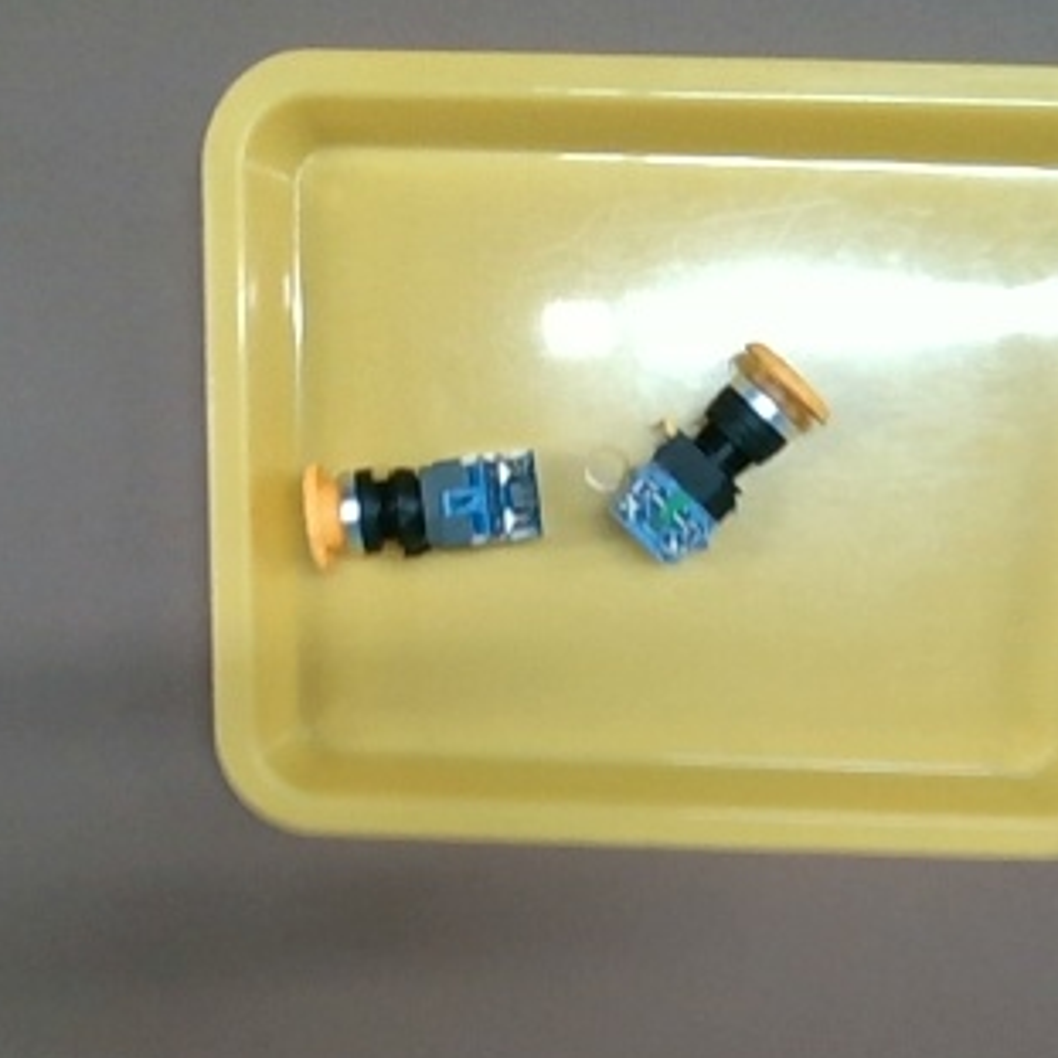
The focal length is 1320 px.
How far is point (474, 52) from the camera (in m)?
0.45
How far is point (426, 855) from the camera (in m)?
0.50
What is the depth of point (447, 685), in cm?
49.3
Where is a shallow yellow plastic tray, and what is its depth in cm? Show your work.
Pixel: (474, 250)
Endpoints: (692, 843), (712, 64)
Size in the image = √((712 - 692)² + (843 - 64)²) = 779 px
Real size ≈ 26.2 cm
Depth = focal length × real size / size in the image = 1320 × 26.2 / 779 = 44.4 cm
